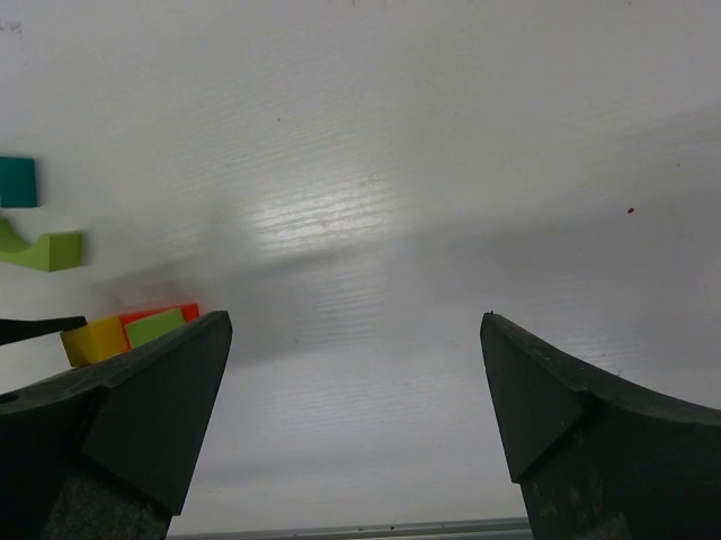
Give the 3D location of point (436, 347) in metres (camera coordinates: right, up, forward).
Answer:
(0.040, -0.049, 0.269)

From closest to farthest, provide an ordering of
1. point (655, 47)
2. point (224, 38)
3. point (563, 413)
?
point (563, 413)
point (655, 47)
point (224, 38)

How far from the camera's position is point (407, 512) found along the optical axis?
0.291 m

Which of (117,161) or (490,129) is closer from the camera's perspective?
(490,129)

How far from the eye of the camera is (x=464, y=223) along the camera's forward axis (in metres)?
0.254

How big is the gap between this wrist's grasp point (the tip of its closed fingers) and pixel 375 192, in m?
0.130

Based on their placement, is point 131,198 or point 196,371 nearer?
point 196,371

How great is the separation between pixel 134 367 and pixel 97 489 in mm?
24

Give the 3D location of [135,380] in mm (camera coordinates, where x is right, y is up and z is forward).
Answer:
(-49, -24, 91)

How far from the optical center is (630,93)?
8.91 inches

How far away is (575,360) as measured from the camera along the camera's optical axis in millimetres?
101

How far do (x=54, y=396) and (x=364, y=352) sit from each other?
0.211 metres

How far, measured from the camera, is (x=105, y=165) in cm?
29.9

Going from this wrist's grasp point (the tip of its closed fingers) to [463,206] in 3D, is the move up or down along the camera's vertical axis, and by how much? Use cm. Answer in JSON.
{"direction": "up", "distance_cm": 5.4}

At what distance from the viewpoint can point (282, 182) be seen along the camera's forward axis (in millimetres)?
274

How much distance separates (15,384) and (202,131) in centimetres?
25.9

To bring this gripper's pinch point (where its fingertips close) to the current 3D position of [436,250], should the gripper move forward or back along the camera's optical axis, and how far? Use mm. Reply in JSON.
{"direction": "forward", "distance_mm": 111}

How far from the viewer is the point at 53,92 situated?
29.9cm

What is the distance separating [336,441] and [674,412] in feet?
0.834

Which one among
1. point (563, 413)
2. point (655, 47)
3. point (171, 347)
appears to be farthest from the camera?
point (655, 47)

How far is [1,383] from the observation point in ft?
1.145

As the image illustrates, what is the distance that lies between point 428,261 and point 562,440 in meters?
0.179

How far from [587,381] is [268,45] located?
0.840ft

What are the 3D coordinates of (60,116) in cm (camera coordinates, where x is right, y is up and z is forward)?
(-21.3, 10.3, 30.1)

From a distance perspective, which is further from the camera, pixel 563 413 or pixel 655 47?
pixel 655 47

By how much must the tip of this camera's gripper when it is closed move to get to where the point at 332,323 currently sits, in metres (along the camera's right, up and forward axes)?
(-0.018, -0.017, 0.132)

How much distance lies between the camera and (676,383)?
9.55 inches
